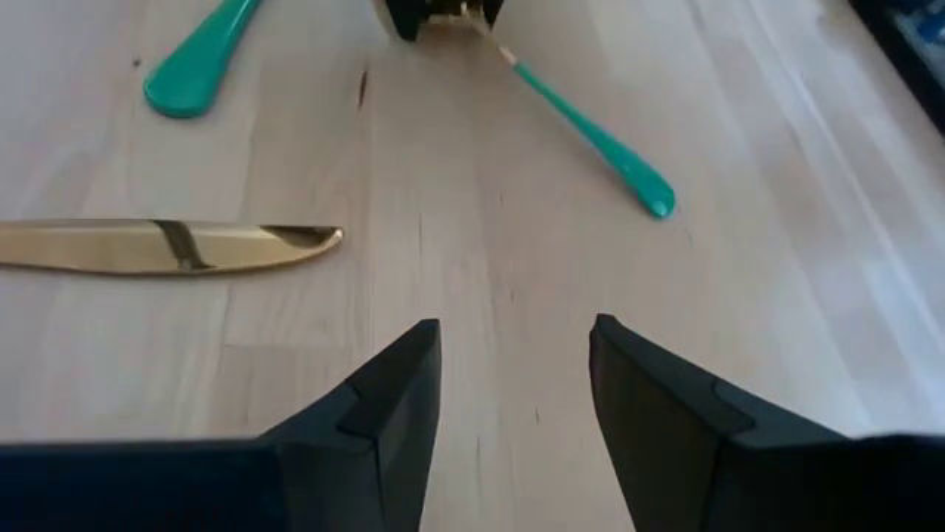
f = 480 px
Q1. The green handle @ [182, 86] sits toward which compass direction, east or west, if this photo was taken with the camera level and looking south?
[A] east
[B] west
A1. [A]

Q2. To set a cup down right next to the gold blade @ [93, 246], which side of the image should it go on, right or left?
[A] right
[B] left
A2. [B]

